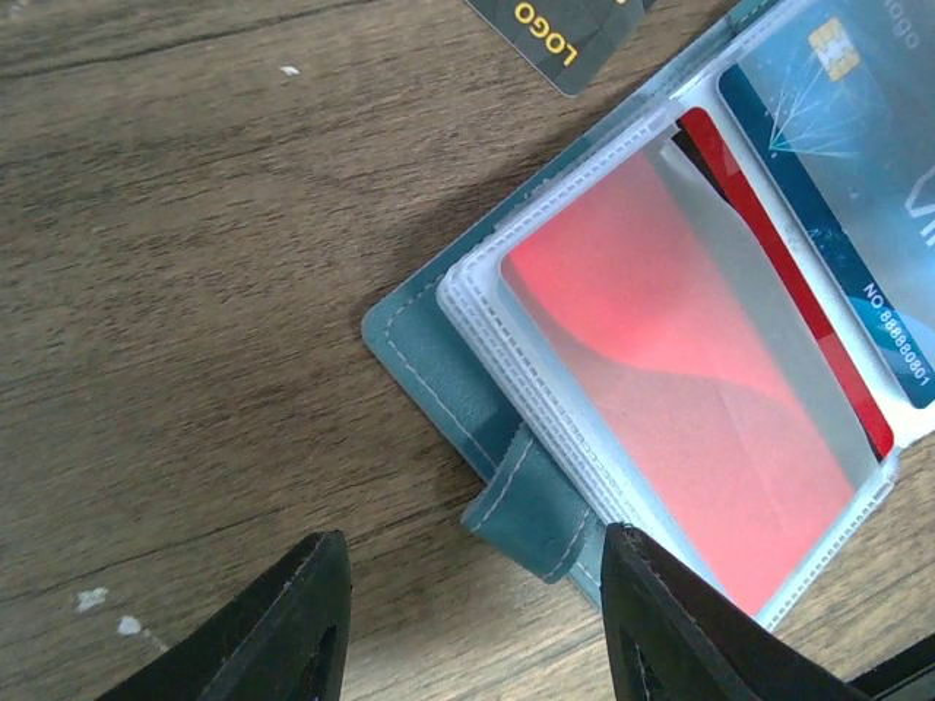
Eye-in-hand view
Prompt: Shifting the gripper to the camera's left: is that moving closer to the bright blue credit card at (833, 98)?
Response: No

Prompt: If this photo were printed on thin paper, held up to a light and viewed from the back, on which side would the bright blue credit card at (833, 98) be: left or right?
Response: Left

